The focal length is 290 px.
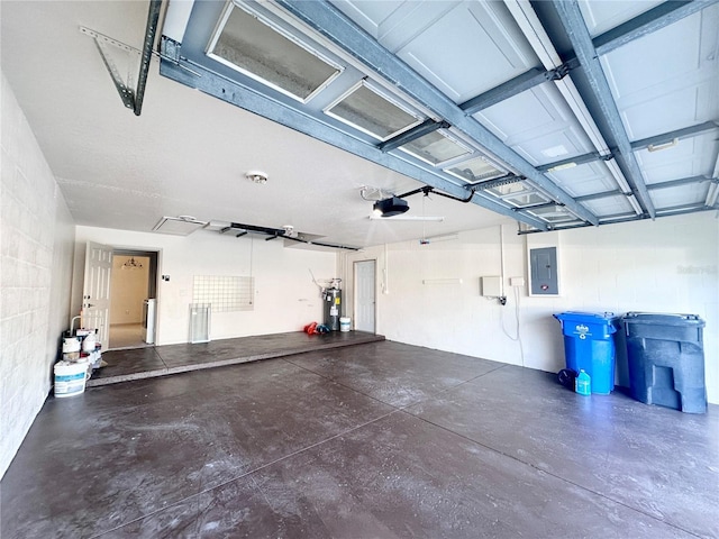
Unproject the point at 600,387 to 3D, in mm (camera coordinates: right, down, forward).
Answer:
(3134, 1541, 3744)

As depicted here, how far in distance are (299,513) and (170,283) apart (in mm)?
5925

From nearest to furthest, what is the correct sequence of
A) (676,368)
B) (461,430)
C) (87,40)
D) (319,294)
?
(87,40) < (461,430) < (676,368) < (319,294)

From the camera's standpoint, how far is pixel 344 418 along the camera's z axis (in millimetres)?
2979

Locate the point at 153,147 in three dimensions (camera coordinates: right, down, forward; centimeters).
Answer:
(-173, -103, 242)

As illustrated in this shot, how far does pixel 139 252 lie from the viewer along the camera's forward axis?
24.5 ft

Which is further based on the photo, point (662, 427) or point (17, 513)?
point (662, 427)

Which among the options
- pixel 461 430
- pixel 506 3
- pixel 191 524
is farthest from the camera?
pixel 461 430

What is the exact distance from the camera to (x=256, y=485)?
6.42 ft

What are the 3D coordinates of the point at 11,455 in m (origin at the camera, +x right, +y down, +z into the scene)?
(-2.60, 1.39, 2.15)

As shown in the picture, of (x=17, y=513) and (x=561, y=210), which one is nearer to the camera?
(x=17, y=513)

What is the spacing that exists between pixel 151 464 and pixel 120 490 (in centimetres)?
28

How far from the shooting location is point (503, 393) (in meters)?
3.71

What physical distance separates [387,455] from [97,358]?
15.0 feet

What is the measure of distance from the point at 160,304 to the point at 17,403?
415cm

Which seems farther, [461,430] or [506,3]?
[461,430]

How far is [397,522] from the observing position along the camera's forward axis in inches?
65.5

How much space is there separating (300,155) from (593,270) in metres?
4.57

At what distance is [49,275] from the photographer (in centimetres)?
305

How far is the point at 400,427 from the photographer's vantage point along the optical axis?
2789 mm

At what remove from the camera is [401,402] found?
3387 mm

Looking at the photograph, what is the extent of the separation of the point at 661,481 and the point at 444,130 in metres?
2.93

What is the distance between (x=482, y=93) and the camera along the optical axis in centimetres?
171
